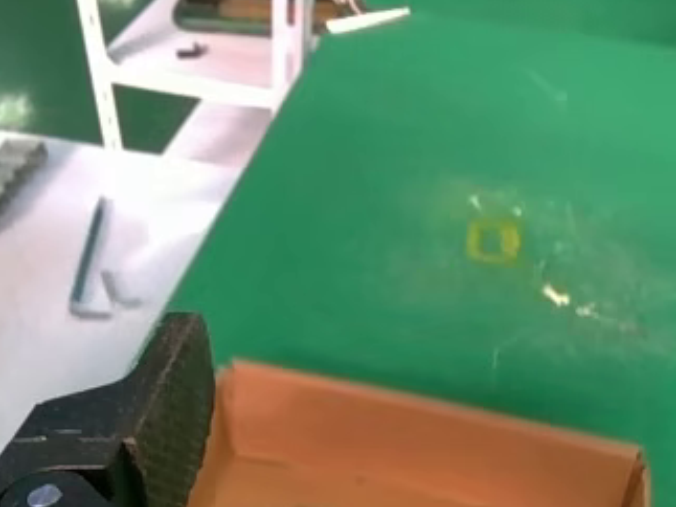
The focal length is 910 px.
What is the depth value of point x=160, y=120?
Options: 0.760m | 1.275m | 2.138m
2.138m
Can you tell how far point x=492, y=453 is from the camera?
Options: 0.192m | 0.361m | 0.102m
0.361m
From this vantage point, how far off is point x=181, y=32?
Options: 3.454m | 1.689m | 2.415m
1.689m
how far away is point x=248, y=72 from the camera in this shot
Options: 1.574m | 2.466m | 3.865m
1.574m
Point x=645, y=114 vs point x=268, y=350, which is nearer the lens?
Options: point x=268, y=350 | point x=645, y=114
point x=268, y=350
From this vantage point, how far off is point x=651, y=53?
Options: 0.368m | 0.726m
0.726m
